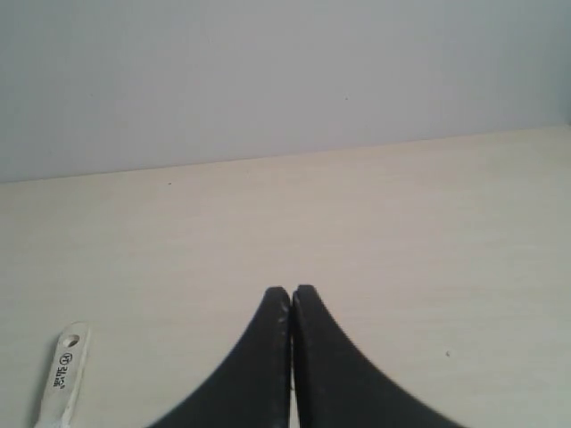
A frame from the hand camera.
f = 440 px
What's the front-to-back distance from point (303, 212) to point (210, 166), relative to the camera? [centimeters] 14.1 cm
distance from camera to point (111, 30)? [centimeters] 58.1 cm
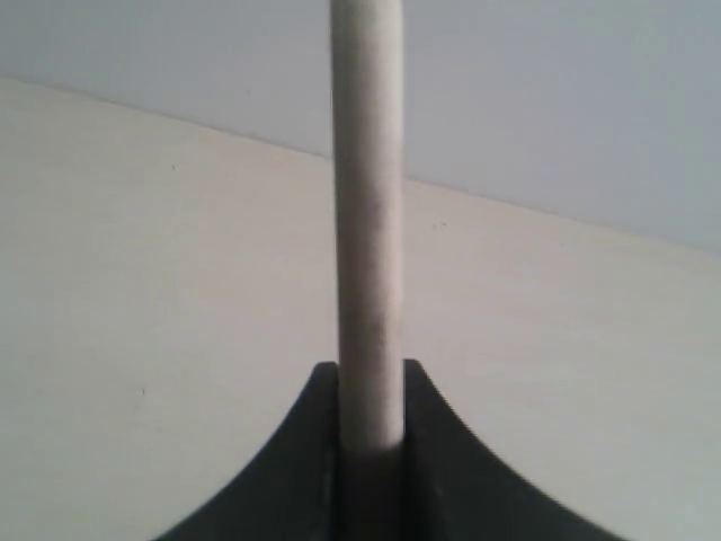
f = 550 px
What's the front-to-back distance from point (504, 450) to point (223, 148), relative to the camera? [centimeters] 16.0 cm
distance from camera to point (285, 162)? [centimeters] 48.3 cm
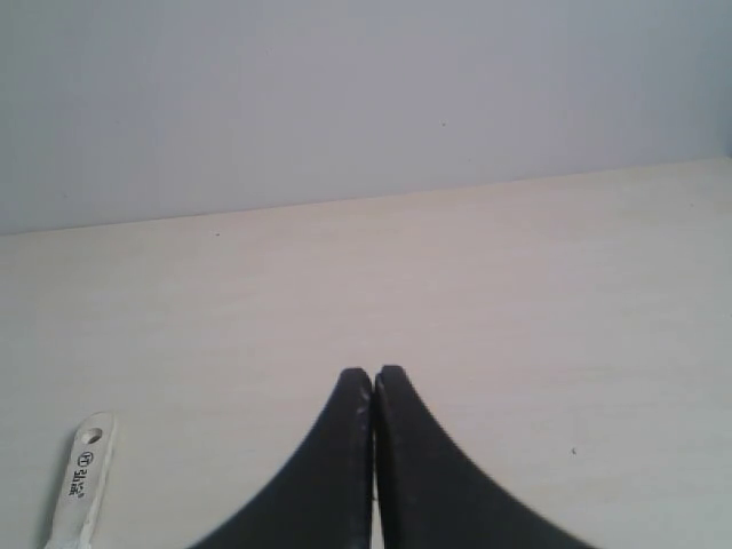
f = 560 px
distance from camera to point (76, 112)? [centimeters] 62.5 cm
